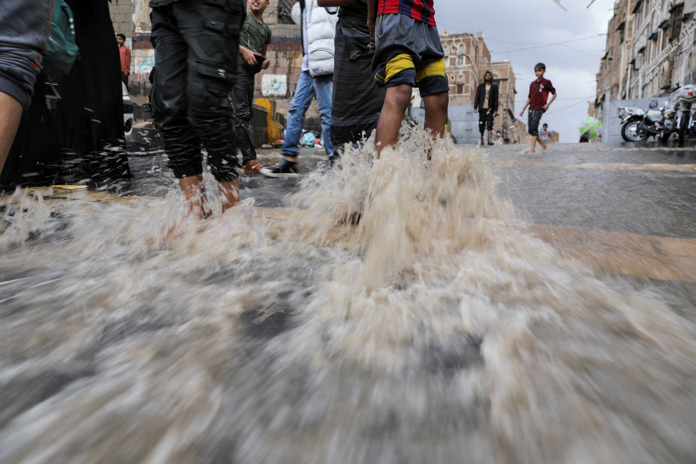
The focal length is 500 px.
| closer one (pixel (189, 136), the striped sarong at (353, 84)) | Pixel (189, 136). |
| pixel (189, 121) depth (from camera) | 262 cm. |
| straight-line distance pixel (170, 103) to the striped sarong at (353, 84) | 114 cm. |
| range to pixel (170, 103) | 259 cm. |
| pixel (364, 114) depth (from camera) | 320 cm. |
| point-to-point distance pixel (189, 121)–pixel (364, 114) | 111 cm. |
